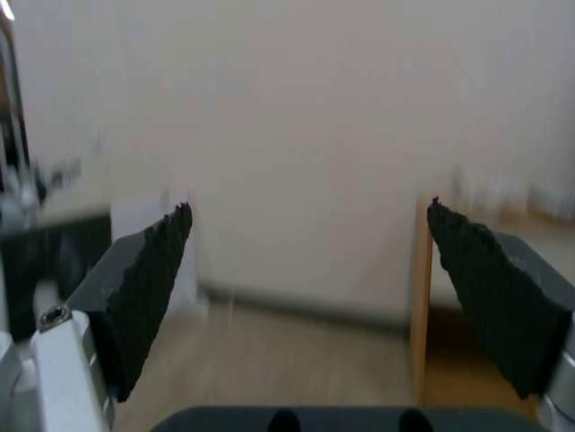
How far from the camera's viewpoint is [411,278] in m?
1.083

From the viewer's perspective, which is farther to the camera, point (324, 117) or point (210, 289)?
point (210, 289)

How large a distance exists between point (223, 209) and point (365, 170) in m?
0.653

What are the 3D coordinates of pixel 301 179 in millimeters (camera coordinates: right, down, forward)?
(50, -113, 1179)

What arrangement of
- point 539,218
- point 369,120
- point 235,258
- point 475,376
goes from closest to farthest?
point 539,218, point 475,376, point 369,120, point 235,258

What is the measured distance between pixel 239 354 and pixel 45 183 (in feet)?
2.911

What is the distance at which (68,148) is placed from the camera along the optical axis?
168.1 centimetres

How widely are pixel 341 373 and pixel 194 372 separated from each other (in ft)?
1.620

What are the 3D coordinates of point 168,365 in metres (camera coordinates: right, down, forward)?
(-0.427, 0.393, 1.025)

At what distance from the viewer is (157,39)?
4.357 feet

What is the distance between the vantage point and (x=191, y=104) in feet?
4.321

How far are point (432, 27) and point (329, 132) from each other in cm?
41.6

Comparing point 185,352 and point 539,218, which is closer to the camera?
point 539,218

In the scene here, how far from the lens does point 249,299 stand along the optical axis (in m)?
1.383

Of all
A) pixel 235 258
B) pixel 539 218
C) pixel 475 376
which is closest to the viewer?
pixel 539 218

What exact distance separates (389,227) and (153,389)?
0.909m

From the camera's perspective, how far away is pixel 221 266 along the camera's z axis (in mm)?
1411

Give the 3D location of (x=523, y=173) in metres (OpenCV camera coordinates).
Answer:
(0.734, -0.103, 0.907)

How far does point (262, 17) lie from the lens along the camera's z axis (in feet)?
3.698

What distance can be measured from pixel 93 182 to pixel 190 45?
888mm

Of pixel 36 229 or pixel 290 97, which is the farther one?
pixel 290 97

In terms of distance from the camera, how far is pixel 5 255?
2.394 ft

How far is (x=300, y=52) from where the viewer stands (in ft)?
3.601
